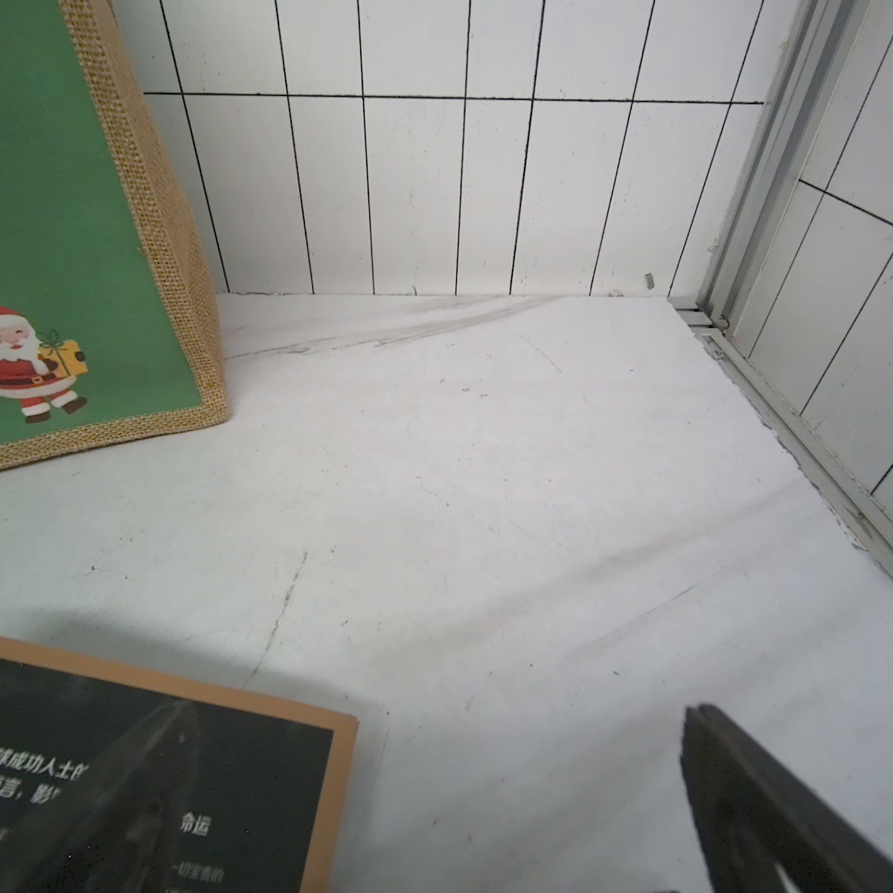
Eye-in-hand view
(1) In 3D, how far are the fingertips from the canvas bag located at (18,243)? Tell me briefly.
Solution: About 10.5 inches.
